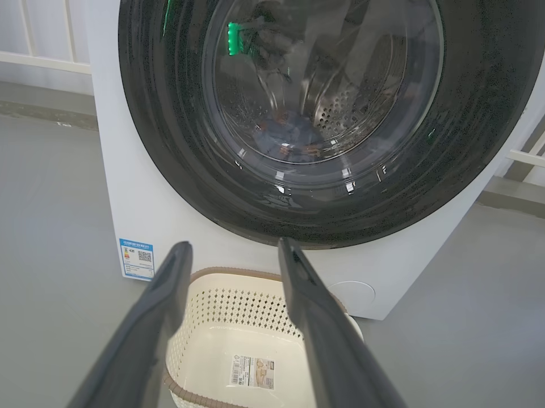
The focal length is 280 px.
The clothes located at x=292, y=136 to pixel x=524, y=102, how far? 10.4 inches.
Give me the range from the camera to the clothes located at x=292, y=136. 16.4 inches.
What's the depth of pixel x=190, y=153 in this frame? 14.5 inches.
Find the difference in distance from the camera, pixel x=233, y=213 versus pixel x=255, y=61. 2.4 inches.
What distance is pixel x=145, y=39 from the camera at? 11.4 inches.
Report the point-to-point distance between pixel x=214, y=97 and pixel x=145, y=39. 4.2 inches.
